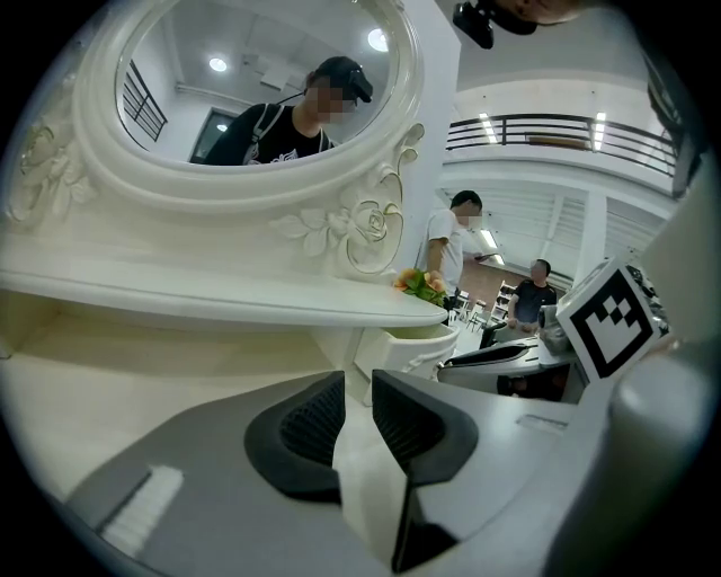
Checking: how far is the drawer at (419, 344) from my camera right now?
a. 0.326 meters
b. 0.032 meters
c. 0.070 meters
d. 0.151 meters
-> d
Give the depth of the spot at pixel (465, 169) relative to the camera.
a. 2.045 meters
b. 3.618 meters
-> a
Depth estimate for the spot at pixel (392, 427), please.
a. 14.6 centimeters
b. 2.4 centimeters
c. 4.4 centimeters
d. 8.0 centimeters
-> d
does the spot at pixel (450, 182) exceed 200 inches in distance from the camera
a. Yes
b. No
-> b
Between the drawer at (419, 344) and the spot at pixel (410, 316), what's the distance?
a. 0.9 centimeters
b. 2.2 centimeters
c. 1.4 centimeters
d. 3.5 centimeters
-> d
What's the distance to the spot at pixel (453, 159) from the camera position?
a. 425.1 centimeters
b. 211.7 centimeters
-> b
